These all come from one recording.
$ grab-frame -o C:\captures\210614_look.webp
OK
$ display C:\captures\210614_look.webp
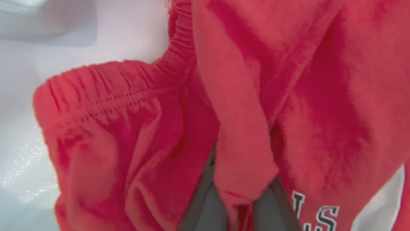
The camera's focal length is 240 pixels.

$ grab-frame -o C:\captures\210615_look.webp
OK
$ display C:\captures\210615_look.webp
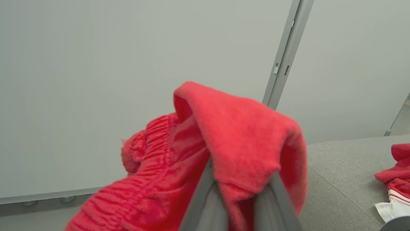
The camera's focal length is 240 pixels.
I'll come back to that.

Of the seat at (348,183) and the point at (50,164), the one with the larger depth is the point at (50,164).
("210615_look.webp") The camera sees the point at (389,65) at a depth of 97.6 cm.
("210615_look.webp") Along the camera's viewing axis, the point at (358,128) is 110.8 cm out.
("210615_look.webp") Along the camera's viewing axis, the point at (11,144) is 55.3 cm out.
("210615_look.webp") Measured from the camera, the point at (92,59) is 53.8 cm away.
